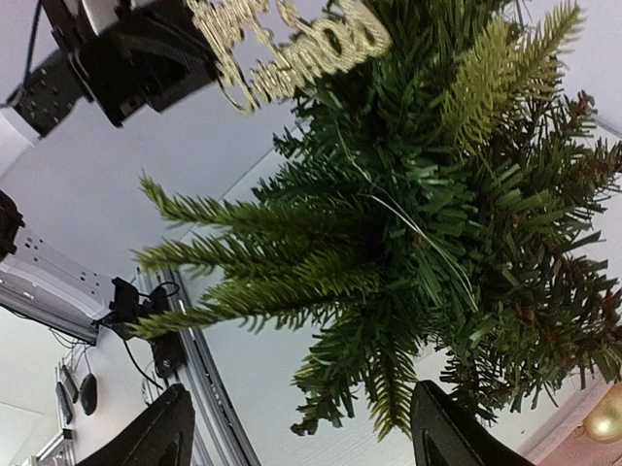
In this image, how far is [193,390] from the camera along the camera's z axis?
49.5 centimetres

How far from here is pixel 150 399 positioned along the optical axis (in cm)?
53.6

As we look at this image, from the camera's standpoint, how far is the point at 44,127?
0.756 feet

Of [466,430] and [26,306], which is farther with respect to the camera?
[26,306]

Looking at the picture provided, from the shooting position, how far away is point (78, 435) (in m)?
0.600

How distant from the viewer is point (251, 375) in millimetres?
469

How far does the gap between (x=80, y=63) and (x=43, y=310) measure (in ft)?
2.447

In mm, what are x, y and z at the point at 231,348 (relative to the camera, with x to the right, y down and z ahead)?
(-117, 185, 509)

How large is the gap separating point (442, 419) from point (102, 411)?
0.798 metres

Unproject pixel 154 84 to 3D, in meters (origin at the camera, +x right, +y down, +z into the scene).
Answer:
(-0.088, -0.087, 0.169)

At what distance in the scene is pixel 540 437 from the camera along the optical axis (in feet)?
0.804

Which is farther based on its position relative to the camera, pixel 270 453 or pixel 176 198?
pixel 176 198

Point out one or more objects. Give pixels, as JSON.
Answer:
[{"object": "sign", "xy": [292, 49]}, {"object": "tree", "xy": [418, 223]}]

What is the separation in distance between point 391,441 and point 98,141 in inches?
25.76

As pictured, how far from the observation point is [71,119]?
0.464 m

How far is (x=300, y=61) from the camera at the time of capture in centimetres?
9.4

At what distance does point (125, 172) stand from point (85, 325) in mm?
442

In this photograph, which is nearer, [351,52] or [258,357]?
[351,52]
